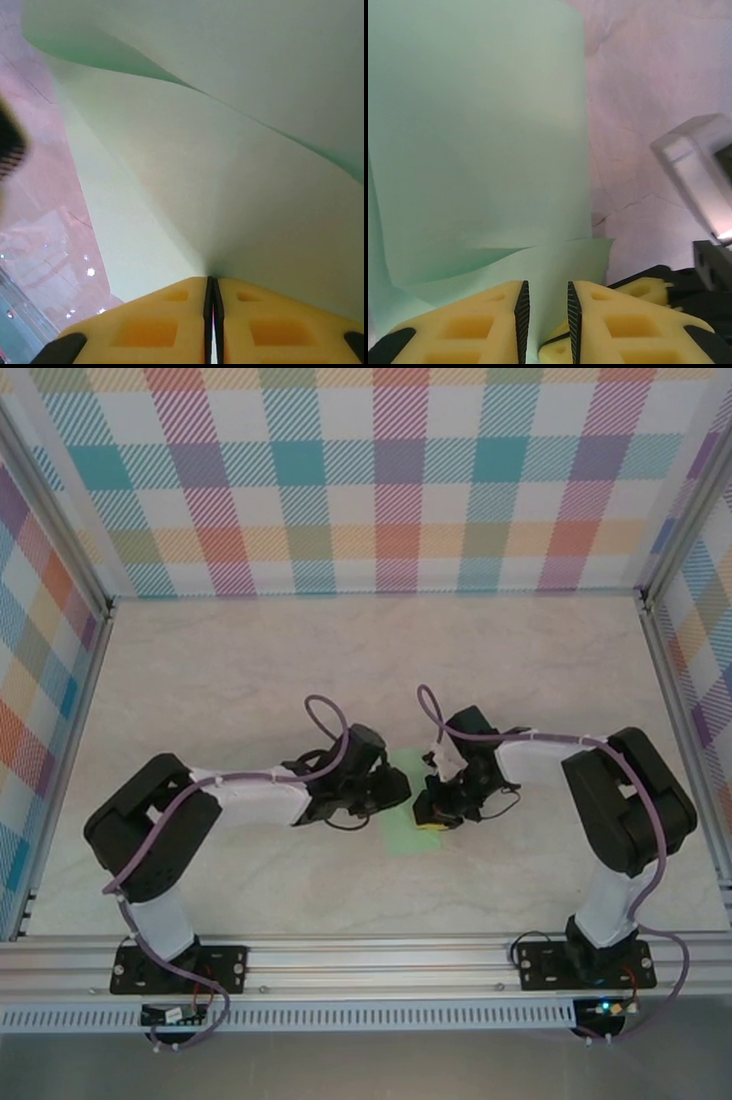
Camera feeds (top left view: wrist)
The paper plane @ (286, 57): how far above or below the gripper axis, as the wrist camera sees it in cm?
That's 6.2 centimeters up, gripper frame.
For alignment with the paper plane @ (286, 57), is a rightward move of the end effector required?
Yes.
